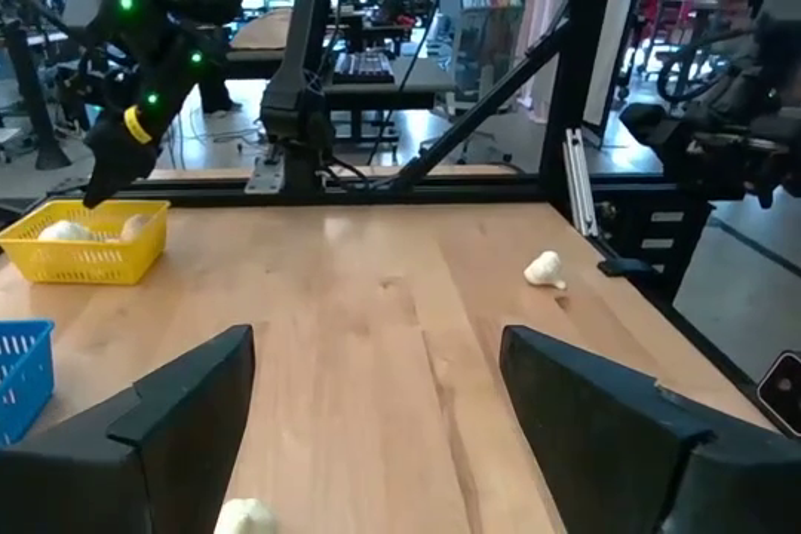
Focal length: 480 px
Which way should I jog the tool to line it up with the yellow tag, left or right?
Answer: It's left for the yellow tag.
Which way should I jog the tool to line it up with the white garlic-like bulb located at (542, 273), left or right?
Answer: It's right for the white garlic-like bulb located at (542, 273).
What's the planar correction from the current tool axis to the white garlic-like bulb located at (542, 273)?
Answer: To line the gripper up with the white garlic-like bulb located at (542, 273) in its own frame, it should move 20.1 cm right and 11.4 cm down.
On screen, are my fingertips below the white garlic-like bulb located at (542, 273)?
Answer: Yes.
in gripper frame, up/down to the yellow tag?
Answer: Shift 2.4 cm up to line up.
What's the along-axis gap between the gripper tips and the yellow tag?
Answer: Around 37.1 cm to go.
